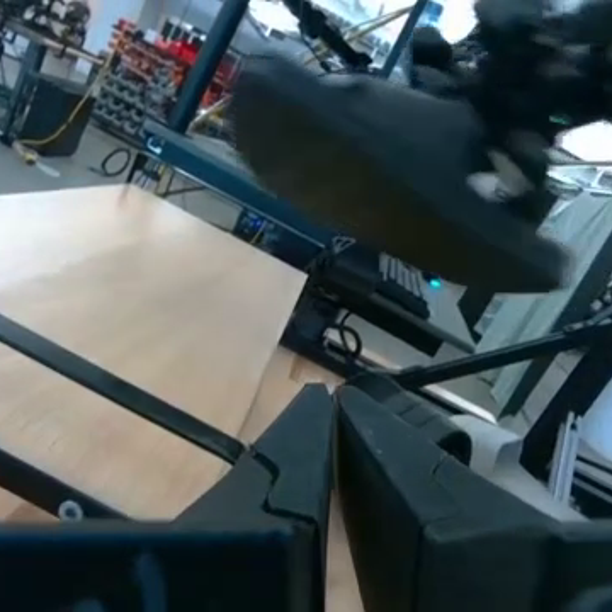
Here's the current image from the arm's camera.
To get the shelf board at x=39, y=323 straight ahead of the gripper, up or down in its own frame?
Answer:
down
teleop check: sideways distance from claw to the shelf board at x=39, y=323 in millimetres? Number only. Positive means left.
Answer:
+112
